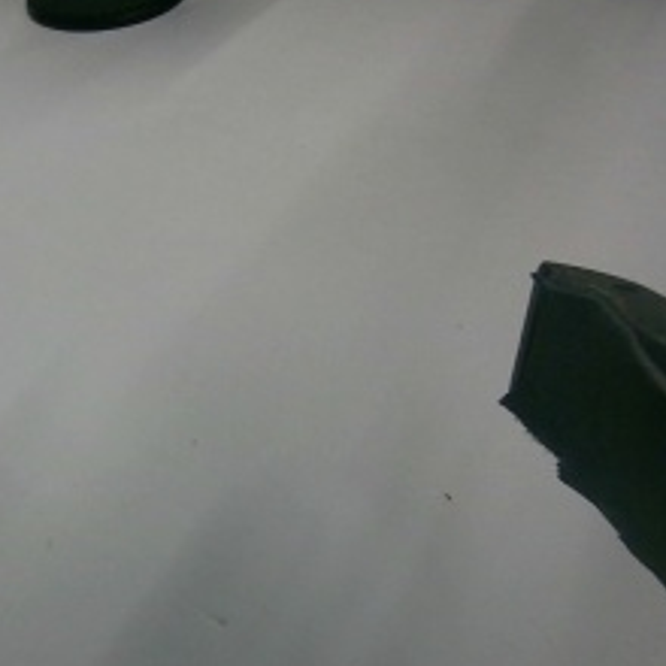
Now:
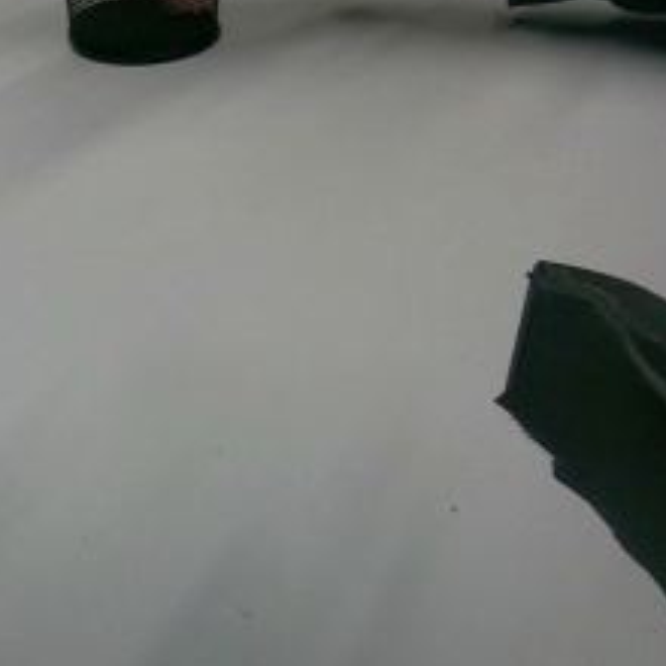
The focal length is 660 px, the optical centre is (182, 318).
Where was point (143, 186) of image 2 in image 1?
[111, 164]
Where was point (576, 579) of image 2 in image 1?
[570, 583]
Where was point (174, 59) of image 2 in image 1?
[142, 20]
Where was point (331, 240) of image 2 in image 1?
[309, 214]
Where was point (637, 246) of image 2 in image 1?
[638, 203]
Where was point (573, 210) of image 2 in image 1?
[569, 165]
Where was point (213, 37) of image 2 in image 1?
out of view
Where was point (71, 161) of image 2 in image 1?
[34, 142]
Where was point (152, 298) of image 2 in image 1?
[119, 289]
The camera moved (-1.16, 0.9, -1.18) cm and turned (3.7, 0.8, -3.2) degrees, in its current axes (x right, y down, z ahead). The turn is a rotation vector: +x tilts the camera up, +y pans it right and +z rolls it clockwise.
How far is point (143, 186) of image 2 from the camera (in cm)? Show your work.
In image 1: (111, 164)
Lens distortion: small
Corrected for the turn = (111, 164) rotated by (-3.7, -0.8, 3.2) degrees = (110, 204)
Parallax in x = 110 - 143 = -33 px
Pixels from centre = 110 - 182 = -72 px
Depth = (focal length × move right - pixels from centre × move ahead) / parallax = (660 × (-1.16) - (-72) × (-1.18)) / (-33) = (-765.6 - 84.96) / (-33) = -850.56 / (-33) = 25.8 cm
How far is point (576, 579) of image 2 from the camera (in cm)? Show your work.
In image 1: (570, 583)
Lens distortion: small
Corrected for the turn = (570, 583) rotated by (-3.7, -0.8, 3.2) degrees = (552, 653)
Parallax in y = 653 - 579 = 74 px
Pixels from centre = 653 - 318 = 335 px
Depth = (focal length × move down - pixels from centre × move ahead) / parallax = (660 × 0.9 - 335 × (-1.18)) / 74 = (594 - (-395.3)) / 74 = 989.3 / 74 = 13.4 cm
